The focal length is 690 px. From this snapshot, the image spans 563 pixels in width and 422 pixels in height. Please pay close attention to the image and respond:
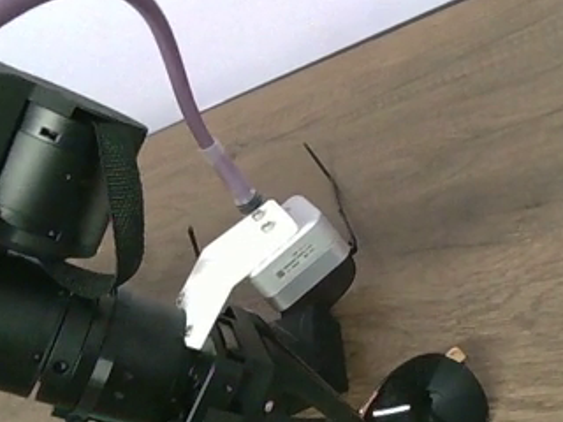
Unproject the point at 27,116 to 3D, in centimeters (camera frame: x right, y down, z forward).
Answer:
(-9.2, -3.4, 25.3)

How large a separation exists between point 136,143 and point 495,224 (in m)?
0.240

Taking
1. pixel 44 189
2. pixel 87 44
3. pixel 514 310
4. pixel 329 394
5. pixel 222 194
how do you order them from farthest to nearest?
pixel 87 44, pixel 222 194, pixel 514 310, pixel 329 394, pixel 44 189

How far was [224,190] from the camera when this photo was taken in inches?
25.18

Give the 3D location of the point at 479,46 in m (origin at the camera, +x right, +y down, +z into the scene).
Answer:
(0.155, -0.128, 0.539)

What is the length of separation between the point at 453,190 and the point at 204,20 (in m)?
0.365

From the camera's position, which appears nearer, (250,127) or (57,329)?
(57,329)

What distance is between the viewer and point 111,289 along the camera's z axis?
11.33 inches

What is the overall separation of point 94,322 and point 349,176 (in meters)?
0.300

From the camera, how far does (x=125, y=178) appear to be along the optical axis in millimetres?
269

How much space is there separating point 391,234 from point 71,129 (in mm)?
267

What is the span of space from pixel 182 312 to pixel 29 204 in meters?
0.085

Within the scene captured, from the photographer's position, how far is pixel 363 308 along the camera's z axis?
443 millimetres

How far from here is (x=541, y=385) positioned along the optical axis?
336 millimetres

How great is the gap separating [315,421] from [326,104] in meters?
0.350

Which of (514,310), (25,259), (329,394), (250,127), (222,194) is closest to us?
(25,259)

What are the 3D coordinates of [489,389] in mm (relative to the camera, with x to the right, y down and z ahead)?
(109, 94, 352)

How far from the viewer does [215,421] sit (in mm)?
270

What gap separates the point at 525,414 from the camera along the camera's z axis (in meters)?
0.332

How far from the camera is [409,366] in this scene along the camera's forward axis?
1.141 ft

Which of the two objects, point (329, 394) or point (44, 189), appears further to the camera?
point (329, 394)

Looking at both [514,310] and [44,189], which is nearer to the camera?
[44,189]

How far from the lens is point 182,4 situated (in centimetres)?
70.1
